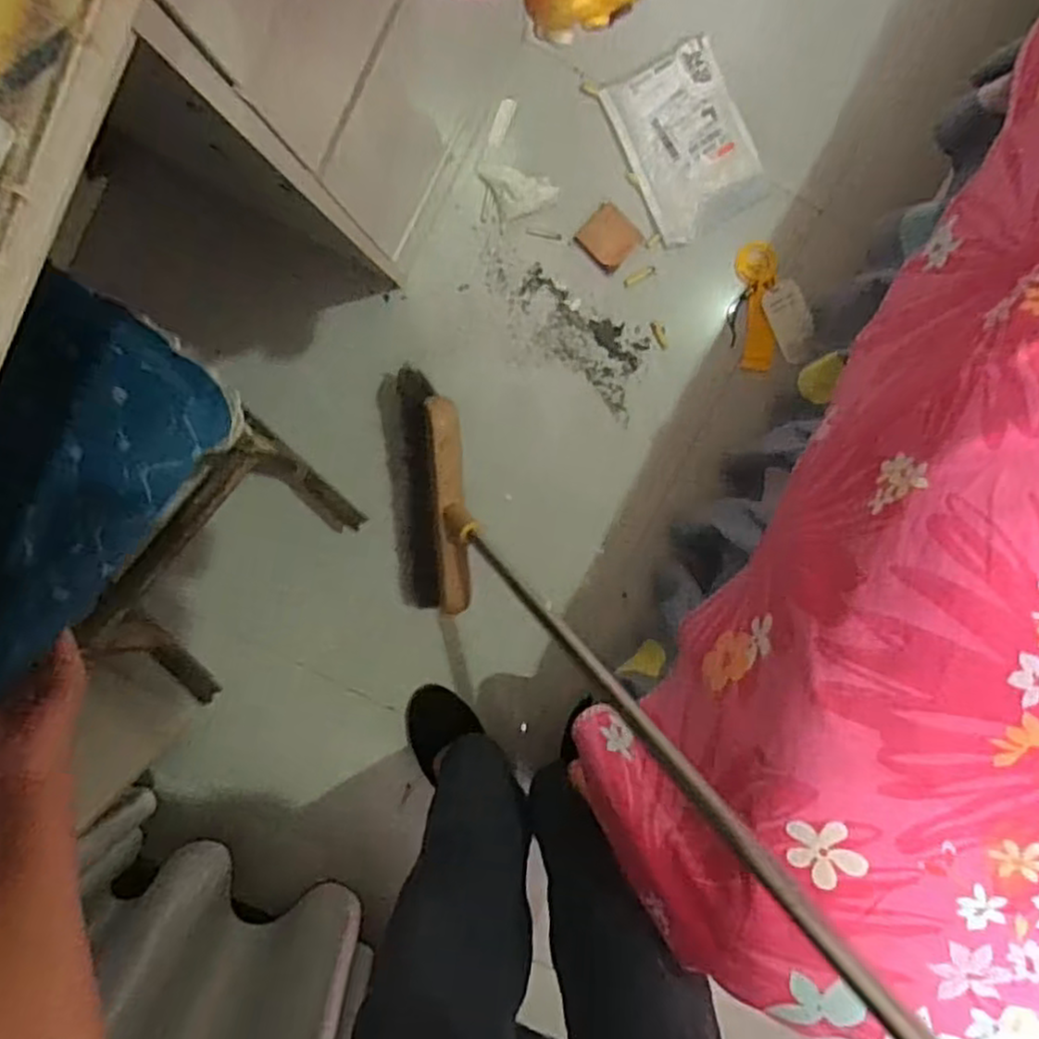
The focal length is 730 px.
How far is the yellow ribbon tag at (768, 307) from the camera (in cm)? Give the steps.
Endpoints: (760, 241), (768, 371)
Actual size ~ 15.9 cm
Size in pixels = sqrt((768 - 760)**2 + (371 - 241)**2) = 130 px
Depth = focal length * actual size / size in pixels = 730 * 15.9 / 130 = 89.3 cm
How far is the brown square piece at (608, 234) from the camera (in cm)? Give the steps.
Endpoints: (588, 217), (628, 258)
Actual size ~ 6.9 cm
Size in pixels = sqrt((628 - 588)**2 + (258 - 217)**2) = 57 px
Depth = focal length * actual size / size in pixels = 730 * 6.9 / 57 = 88.4 cm
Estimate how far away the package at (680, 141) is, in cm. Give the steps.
Endpoints: (651, 61), (721, 222)
Actual size ~ 20.5 cm
Size in pixels = sqrt((721 - 651)**2 + (222 - 61)**2) = 176 px
Depth = focal length * actual size / size in pixels = 730 * 20.5 / 176 = 85.0 cm
